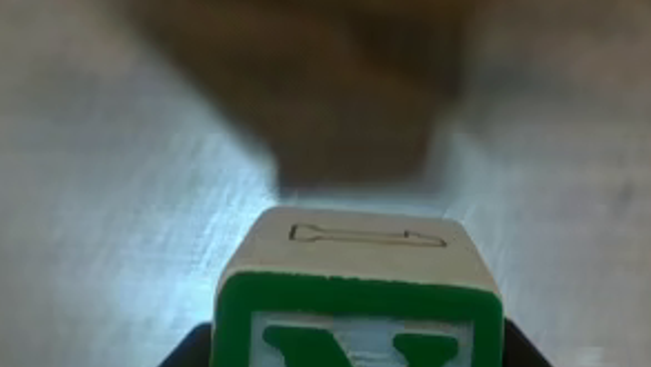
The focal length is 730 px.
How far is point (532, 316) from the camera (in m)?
0.132
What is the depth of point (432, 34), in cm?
11.0
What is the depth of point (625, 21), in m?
0.110
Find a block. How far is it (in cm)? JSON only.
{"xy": [356, 354], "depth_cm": 7.3}
